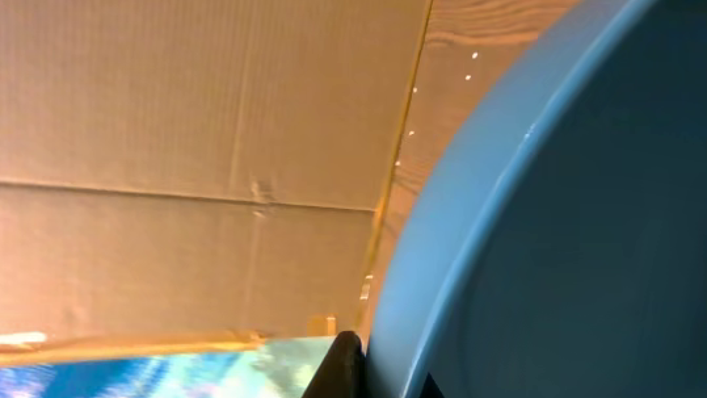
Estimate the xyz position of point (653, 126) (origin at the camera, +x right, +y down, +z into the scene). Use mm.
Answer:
(68, -16, 93)

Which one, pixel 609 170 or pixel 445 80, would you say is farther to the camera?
pixel 445 80

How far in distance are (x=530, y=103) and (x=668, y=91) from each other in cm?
5.4

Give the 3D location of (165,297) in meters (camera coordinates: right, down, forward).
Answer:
(-0.246, 0.130, 0.569)

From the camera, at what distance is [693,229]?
0.353 ft

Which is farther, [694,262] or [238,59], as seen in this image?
[238,59]

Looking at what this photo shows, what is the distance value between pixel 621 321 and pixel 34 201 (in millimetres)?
571

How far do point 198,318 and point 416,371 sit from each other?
23.40 inches

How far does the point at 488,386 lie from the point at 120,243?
1.731 ft

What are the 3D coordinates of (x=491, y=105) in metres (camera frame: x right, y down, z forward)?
(0.024, -0.016, 0.072)

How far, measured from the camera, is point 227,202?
1.819 feet

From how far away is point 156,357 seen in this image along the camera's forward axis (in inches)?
23.59

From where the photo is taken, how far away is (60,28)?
44.3cm

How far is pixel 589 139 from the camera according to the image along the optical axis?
90mm

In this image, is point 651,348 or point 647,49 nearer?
point 647,49

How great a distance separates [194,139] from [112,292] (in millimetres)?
222

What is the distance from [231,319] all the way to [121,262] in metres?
0.165

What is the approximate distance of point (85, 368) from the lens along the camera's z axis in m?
0.571

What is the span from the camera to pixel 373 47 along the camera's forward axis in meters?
0.551

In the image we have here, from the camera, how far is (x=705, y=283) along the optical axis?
0.378 feet

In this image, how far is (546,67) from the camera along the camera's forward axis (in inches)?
2.51

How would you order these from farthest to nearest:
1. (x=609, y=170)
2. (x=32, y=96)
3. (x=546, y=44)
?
(x=32, y=96) → (x=609, y=170) → (x=546, y=44)

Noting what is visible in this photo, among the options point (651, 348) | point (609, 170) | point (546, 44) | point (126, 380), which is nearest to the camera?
point (546, 44)
